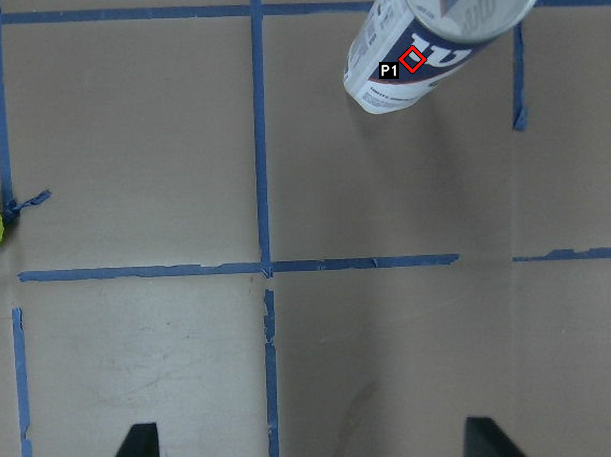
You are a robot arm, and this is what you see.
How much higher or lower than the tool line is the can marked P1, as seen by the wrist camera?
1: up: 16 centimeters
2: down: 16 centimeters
1
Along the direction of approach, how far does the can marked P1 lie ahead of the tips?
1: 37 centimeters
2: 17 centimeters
2
